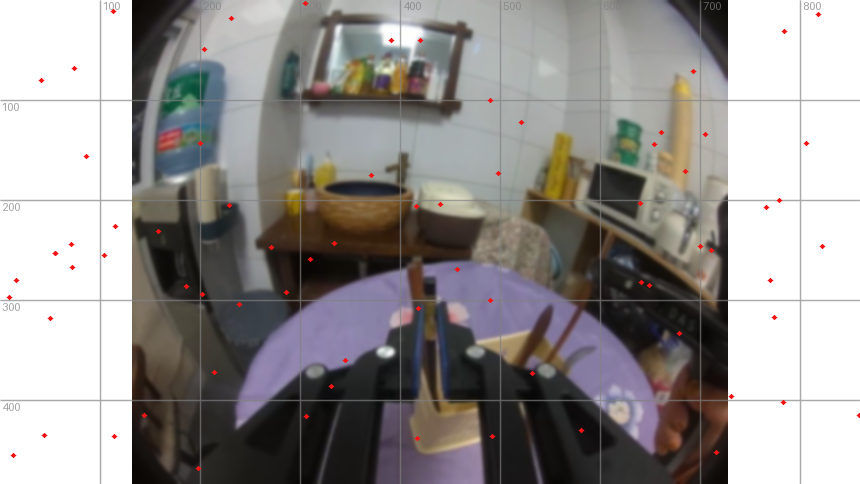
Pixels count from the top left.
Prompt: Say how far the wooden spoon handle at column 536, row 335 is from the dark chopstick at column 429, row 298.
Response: approx. 15.6 cm

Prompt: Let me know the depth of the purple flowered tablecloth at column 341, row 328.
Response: approx. 38.0 cm

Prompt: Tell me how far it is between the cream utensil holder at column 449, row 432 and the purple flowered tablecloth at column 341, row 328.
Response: approx. 28.4 cm

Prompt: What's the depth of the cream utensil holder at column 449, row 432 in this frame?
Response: approx. 16.3 cm

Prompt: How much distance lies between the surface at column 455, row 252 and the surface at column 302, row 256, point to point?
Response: approx. 63.7 cm

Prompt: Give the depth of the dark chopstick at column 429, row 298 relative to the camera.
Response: approx. 13.2 cm

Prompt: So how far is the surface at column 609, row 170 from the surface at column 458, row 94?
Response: approx. 82.4 cm

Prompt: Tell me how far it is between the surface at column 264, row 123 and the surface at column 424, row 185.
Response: approx. 66.5 cm

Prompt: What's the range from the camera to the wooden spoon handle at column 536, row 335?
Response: approx. 21.6 cm

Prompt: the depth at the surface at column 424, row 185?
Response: approx. 83.0 cm

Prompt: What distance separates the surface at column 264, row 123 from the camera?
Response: approx. 55.6 cm

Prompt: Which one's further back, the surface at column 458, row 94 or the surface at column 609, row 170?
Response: the surface at column 458, row 94

